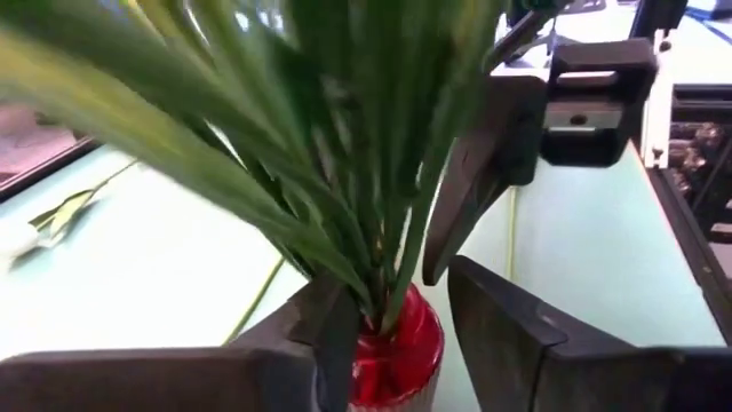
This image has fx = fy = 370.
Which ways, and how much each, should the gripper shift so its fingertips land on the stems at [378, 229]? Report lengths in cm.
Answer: Left by 0.8 centimetres; up by 2.1 centimetres; back by 1.5 centimetres
